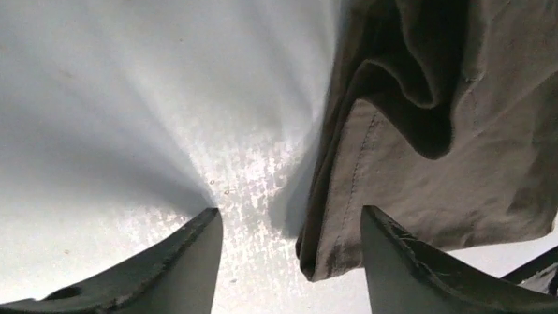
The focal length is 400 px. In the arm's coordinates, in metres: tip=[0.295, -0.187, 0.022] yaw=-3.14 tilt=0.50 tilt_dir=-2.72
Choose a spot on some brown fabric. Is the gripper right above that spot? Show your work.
Brown fabric: pixel (512, 35)
Spot straight below the gripper: (271, 191)
Gap right in the picture ~ 0.093 m
Gap up in the picture ~ 0.053 m
Picture right, in the arm's axes = (cos(yaw), sin(yaw)) = (cos(-3.14), sin(-3.14)) = (-1.000, -0.002)
Picture up, in the arm's axes = (-sin(yaw), cos(yaw)) = (0.002, -1.000)
Move = gap right * picture right + gap up * picture up = 0.093 * (-1.000, -0.002) + 0.053 * (0.002, -1.000) = (-0.093, -0.053) m
Target = tip + move = (0.295, -0.187) + (-0.093, -0.053) = (0.202, -0.240) m
Distance to move = sqrt((-0.093)**2 + (-0.053)**2) = 0.107 m
Lined up (within 0.02 m)? 0.107 >= 0.02, so no
